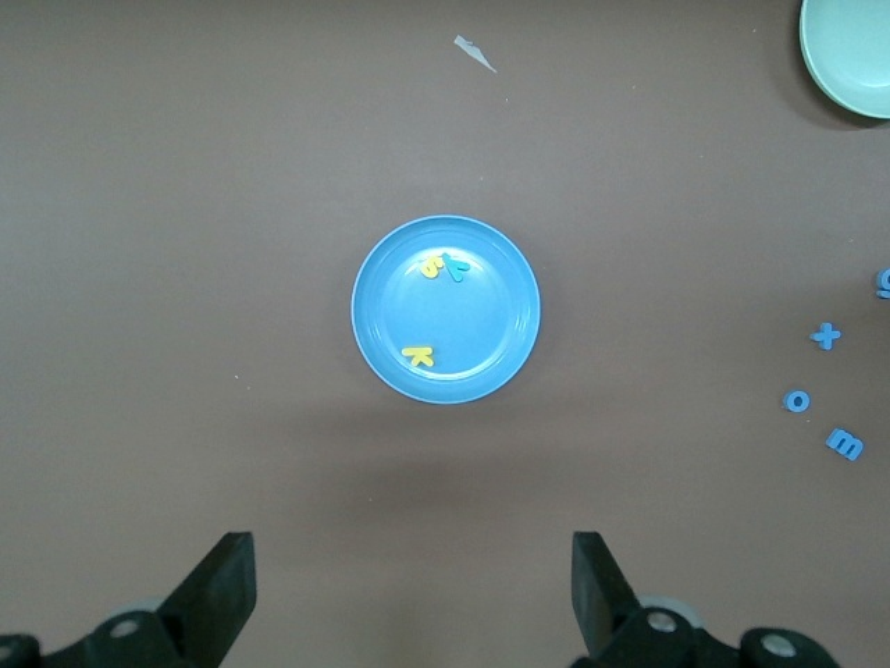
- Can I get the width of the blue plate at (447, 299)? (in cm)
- 19.6 cm.
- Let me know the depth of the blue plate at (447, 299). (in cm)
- 58.1 cm.
